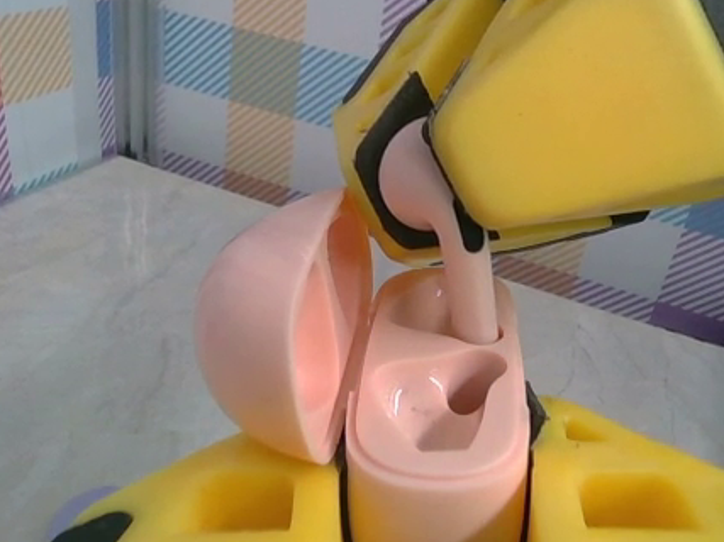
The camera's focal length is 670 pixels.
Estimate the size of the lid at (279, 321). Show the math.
Real span ≈ 2.9 cm
Opposite edges: (252, 437), (308, 197)
Span in the image = sqrt((308 - 252)^2 + (437 - 197)^2) = 246 px
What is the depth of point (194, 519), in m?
0.063
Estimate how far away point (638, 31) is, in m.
0.077
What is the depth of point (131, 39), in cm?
76.1
